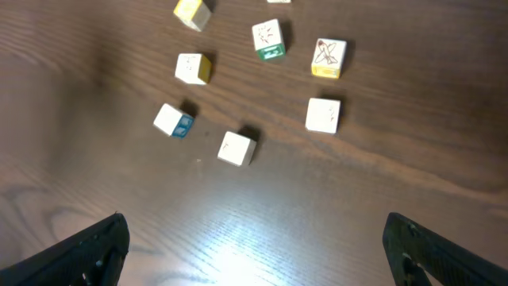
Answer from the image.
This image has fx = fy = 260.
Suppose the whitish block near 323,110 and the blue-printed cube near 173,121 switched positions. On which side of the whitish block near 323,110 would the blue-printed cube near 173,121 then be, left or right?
Right
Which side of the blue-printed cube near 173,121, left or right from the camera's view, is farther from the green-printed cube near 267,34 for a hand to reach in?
Left
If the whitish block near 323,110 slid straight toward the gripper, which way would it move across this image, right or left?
Left
